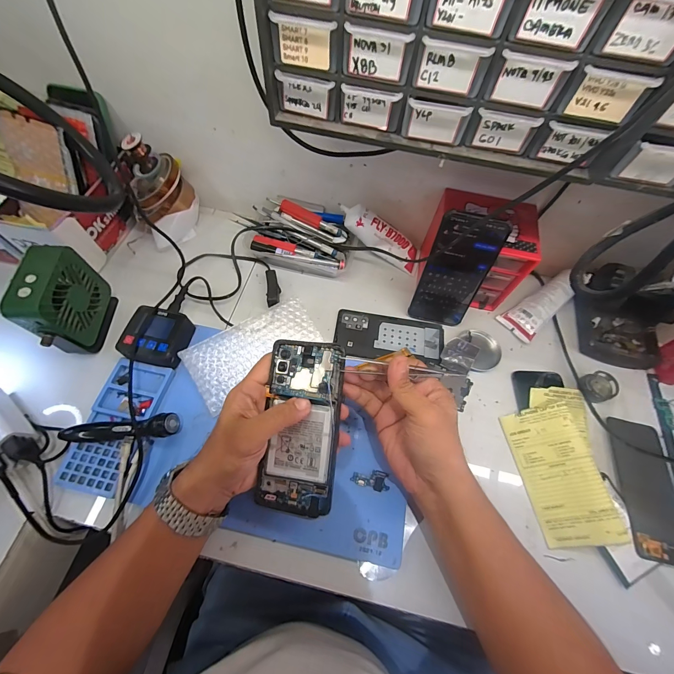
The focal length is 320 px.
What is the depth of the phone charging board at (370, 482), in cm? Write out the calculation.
Edge pixels: (352, 476), (389, 488)
Actual size parallel to the image plane ≈ 4.5 cm
Apparent size = √((389 − 352)² + (488 − 476)²) = 39 px
Distance = focal length × actual size / apparent size = 320 × 4.5 / 39 = 36.9 cm
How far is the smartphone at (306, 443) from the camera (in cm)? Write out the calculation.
Edge pixels: (311, 342), (292, 514)
Actual size parallel to the image plane ≈ 16.6 cm
Apparent size = √((311 − 292)² + (514 − 342)²) = 173 px
Distance = focal length × actual size / apparent size = 320 × 16.6 / 173 = 30.7 cm
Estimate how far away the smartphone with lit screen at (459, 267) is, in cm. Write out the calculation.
Edge pixels: (477, 213), (436, 323)
Actual size parallel to the image plane ≈ 15.5 cm
Apparent size = √((477 − 436)² + (323 − 213)²) = 117 px
Distance = focal length × actual size / apparent size = 320 × 15.5 / 117 = 42.4 cm
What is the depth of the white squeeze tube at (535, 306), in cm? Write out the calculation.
Edge pixels: (496, 320), (570, 269)
Actual size parallel to the image plane ≈ 13.7 cm
Apparent size = √((570 − 496)² + (320 − 269)²) = 90 px
Distance = focal length × actual size / apparent size = 320 × 13.7 / 90 = 48.7 cm
